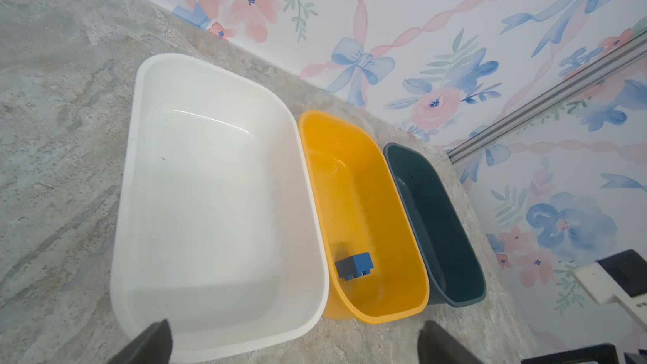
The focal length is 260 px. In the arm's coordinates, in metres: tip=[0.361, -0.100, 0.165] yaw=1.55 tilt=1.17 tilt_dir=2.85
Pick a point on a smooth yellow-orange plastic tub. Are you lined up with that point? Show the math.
Smooth yellow-orange plastic tub: pixel (363, 218)
Going straight down, the gripper lands at: (211, 357)
Offset right in the image ≈ 0.223 m
Offset up in the image ≈ 0.183 m
Image right, in the arm's axes = (cos(yaw), sin(yaw)) = (cos(1.55), sin(1.55)) = (0.021, 1.000)
Image up, in the arm's axes = (-sin(yaw), cos(yaw)) = (-1.000, 0.021)
Move = offset right × image right + offset up × image up = 0.223 × (0.021, 1.000) + 0.183 × (-1.000, 0.021) = (-0.178, 0.227) m
Goal = tip + move = (0.361, -0.100) + (-0.178, 0.227) = (0.183, 0.127) m
Length of the move = √((-0.178)² + 0.227²) = 0.288 m
Lined up (within 0.02 m)? 0.288 ≥ 0.02, so no
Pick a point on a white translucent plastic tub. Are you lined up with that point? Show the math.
White translucent plastic tub: pixel (219, 258)
Going straight down, the gripper lands at: (211, 357)
Offset right in the image ≈ 0.013 m
Offset up in the image ≈ 0.079 m
Image right, in the arm's axes = (cos(yaw), sin(yaw)) = (cos(1.55), sin(1.55)) = (0.021, 1.000)
Image up, in the arm's axes = (-sin(yaw), cos(yaw)) = (-1.000, 0.021)
Move = offset right × image right + offset up × image up = 0.013 × (0.021, 1.000) + 0.079 × (-1.000, 0.021) = (-0.079, 0.015) m
Goal = tip + move = (0.361, -0.100) + (-0.079, 0.015) = (0.282, -0.085) m
Length of the move = √((-0.079)² + 0.015²) = 0.080 m
Lined up (within 0.02 m)? 0.080 ≥ 0.02, so no
